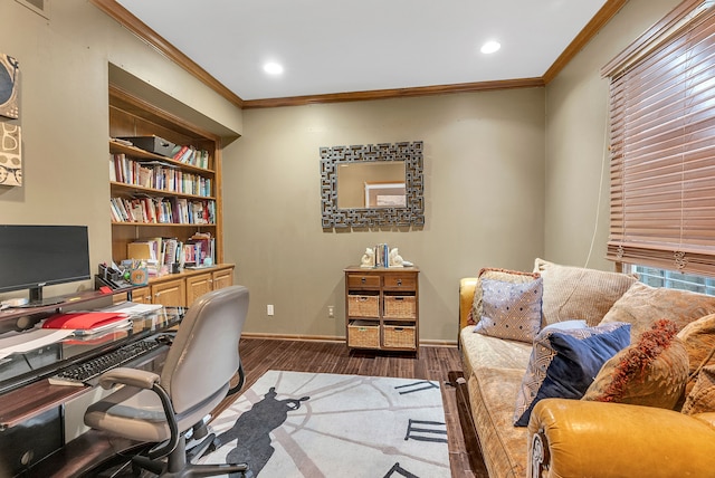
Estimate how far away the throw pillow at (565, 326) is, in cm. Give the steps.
Edge pixels: (542, 328), (588, 325)
Actual size ≈ 20.3 cm
Apparent size = √((588 − 542)² + (328 − 325)²) = 46 px
Focal length ≈ 320 px
Distance from the camera = focal length × actual size / apparent size = 320 × 20.3 / 46 = 141.2 cm
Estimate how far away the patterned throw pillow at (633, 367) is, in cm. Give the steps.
Edge pixels: (586, 391), (684, 390)
Actual size ≈ 27.0 cm
Apparent size = √((684 − 586)² + (391 − 390)²) = 98 px
Distance from the camera = focal length × actual size / apparent size = 320 × 27.0 / 98 = 88.2 cm
